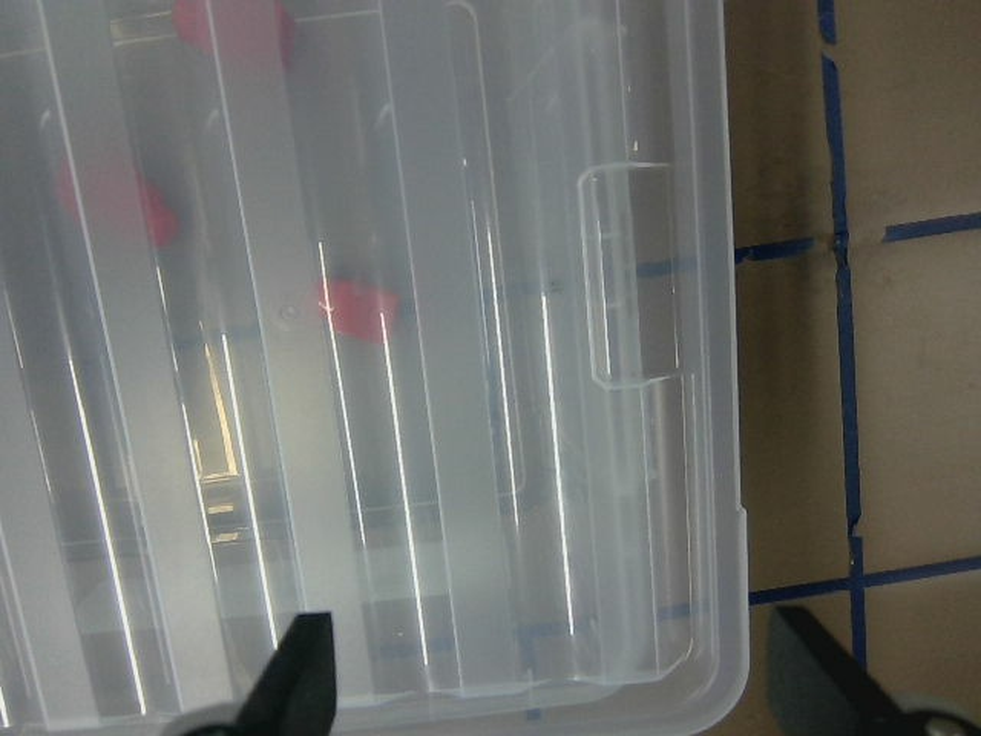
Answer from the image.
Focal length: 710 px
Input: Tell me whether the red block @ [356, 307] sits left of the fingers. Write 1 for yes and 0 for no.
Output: 1
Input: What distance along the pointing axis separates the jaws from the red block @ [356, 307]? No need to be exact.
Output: Estimated 22 centimetres.
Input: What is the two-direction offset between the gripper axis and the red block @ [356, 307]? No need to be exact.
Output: It's 8 centimetres left and 7 centimetres up in the gripper's frame.
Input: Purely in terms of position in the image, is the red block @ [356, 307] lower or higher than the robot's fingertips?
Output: In the image, the red block @ [356, 307] appears higher than the robot's fingertips.
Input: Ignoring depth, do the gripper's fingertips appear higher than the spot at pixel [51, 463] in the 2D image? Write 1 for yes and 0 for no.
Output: 0.
